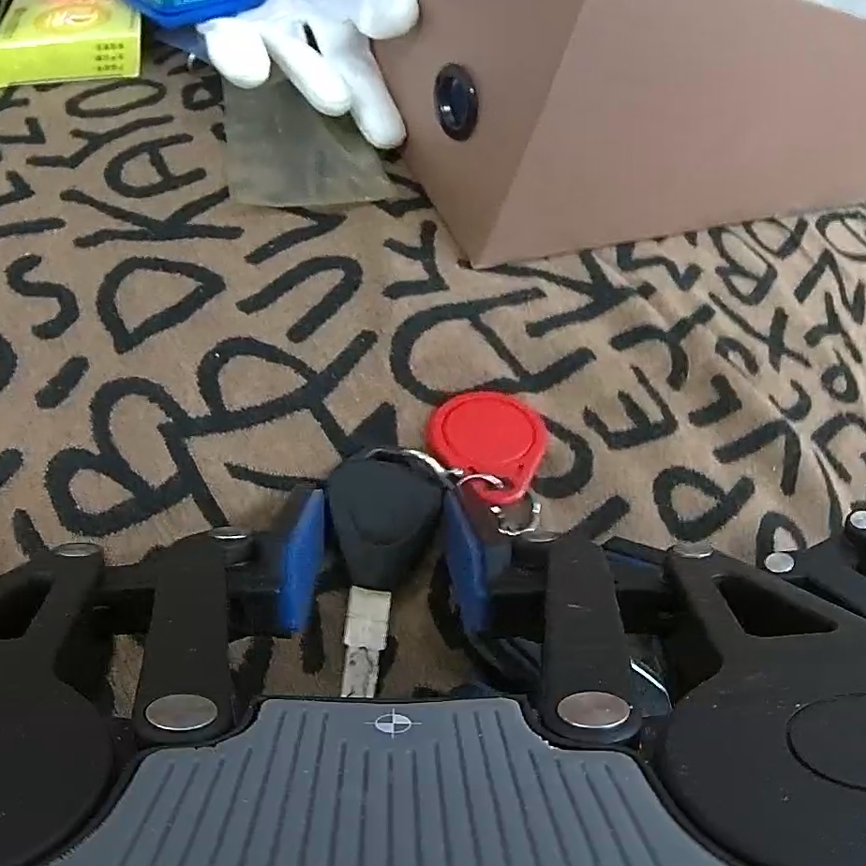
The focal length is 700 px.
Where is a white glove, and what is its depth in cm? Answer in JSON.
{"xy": [322, 14], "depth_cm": 26.2}
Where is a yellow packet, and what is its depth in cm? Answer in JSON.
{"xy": [67, 37], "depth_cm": 24.5}
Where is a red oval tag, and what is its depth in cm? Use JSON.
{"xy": [486, 438], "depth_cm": 17.7}
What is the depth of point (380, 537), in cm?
14.2
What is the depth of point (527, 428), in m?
0.180
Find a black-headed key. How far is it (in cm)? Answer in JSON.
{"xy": [383, 534], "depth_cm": 14.2}
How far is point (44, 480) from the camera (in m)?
0.149
